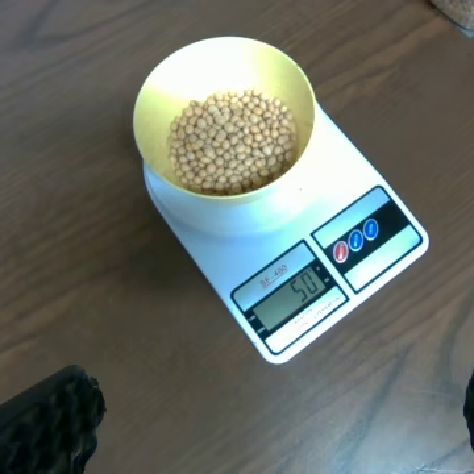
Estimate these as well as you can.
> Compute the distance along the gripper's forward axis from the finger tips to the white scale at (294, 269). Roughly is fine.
0.20m.
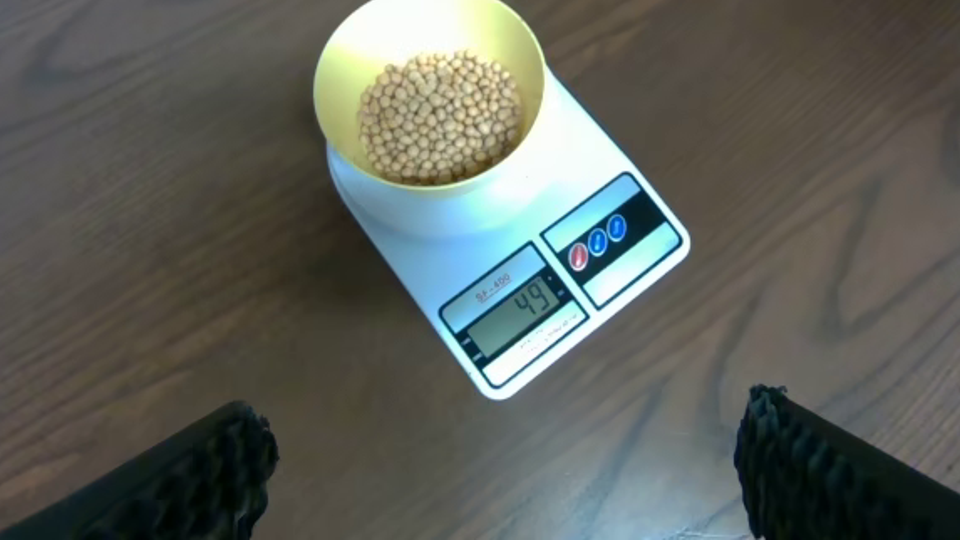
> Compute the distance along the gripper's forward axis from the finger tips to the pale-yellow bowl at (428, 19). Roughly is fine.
0.26m.
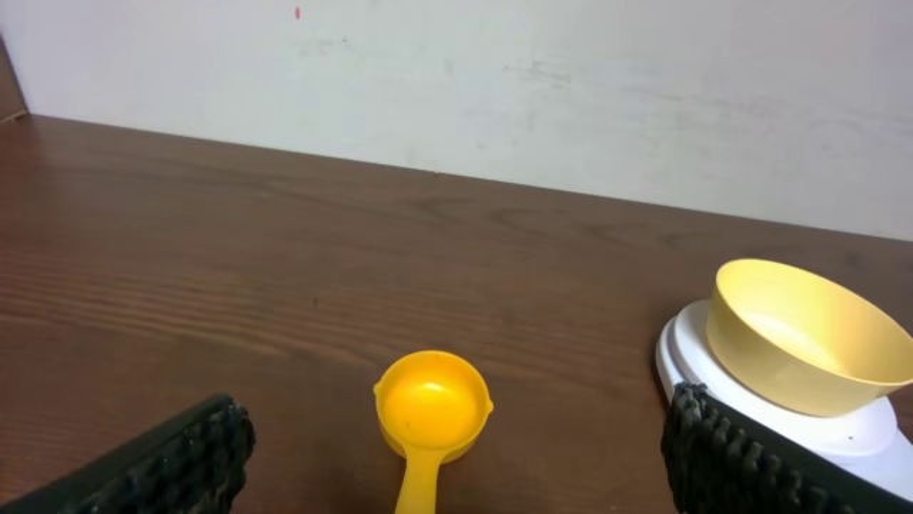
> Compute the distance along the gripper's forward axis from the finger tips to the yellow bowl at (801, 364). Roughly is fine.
0.13m.
